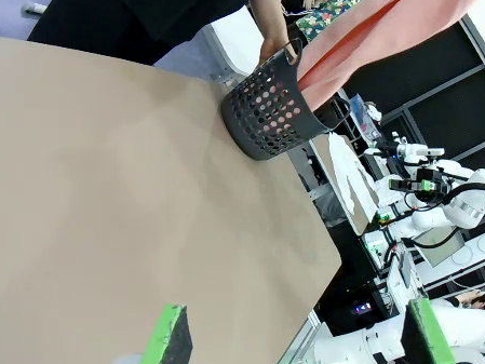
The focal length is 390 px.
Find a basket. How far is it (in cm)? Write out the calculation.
Position in the image: (268, 116)
Opposite edges: (252, 73), (303, 141)
Span in pixels = √((303 − 252)² + (141 − 73)²) = 85 px
Real span ≈ 19.5 cm
Distance = focal length × real span ÷ span in pixels = 390 × 19.5 ÷ 85 = 89.5 cm
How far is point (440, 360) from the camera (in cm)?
11.0
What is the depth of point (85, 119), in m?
0.478
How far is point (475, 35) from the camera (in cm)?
398.9
